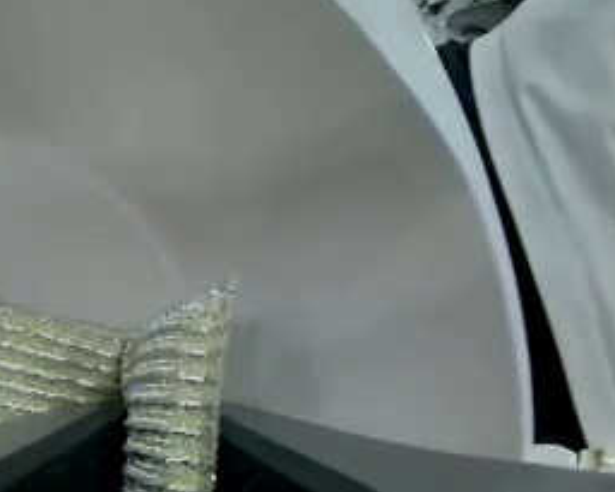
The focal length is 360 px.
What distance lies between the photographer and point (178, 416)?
0.08m

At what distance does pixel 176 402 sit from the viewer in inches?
3.24

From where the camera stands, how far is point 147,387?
8.4 cm

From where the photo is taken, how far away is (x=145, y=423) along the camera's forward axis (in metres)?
0.08

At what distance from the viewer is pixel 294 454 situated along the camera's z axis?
0.08m

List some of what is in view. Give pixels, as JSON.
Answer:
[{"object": "silver mesh scrubber", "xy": [171, 414]}]

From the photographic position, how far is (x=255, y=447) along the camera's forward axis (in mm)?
79
